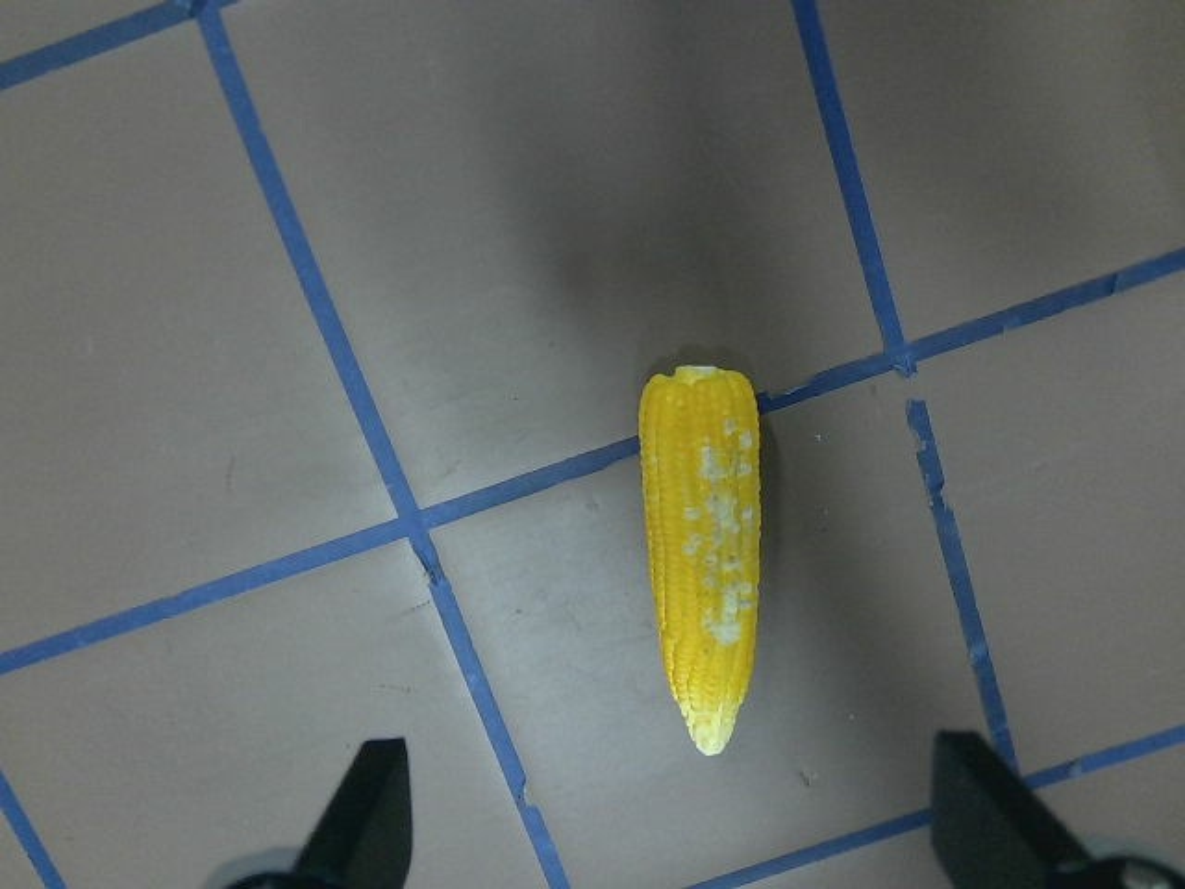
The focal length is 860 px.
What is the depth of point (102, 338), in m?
0.380
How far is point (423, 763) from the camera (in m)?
0.430
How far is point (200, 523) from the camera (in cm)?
39.9
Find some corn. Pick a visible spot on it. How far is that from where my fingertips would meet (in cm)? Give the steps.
Where the fingertips would meet: pixel (664, 755), depth: about 16.0 cm
Corn: pixel (697, 417), depth: about 35.1 cm
Ahead = object depth - fingertip depth = 35.1 - 16.0 = 19.1 cm
Right of the fingertips: about 2.8 cm
Down from the fingertips: about -7.0 cm
Total distance = sqrt(ahead^2 + right^2 + down^2) = sqrt(19.1^2 + 2.8^2 + (-7.0)^2) = 20.5 cm
